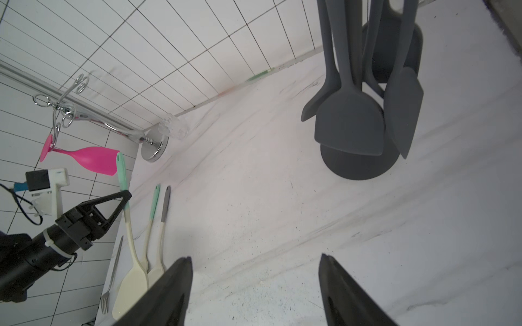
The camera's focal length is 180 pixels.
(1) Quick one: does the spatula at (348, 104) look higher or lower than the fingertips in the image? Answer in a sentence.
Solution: The spatula at (348, 104) is higher in the image.
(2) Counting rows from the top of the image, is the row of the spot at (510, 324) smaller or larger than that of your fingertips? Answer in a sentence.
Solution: The row number is larger for the spot at (510, 324).
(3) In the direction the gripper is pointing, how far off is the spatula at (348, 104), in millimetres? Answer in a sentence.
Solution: To be level with the spatula at (348, 104), the gripper must still advance 172 mm.
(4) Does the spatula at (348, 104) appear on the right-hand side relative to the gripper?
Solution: yes
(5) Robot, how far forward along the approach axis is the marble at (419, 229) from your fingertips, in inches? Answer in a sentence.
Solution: The forward offset of the marble at (419, 229) from the gripper's fingertips along the tool axis is 5.9 in.
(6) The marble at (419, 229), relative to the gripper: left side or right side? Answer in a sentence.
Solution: With the gripper as reference, the marble at (419, 229) sits to the right.
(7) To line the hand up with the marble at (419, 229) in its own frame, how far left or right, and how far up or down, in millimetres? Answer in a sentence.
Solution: To line the gripper up with the marble at (419, 229) in its own frame, it should move 257 mm right and 125 mm down.
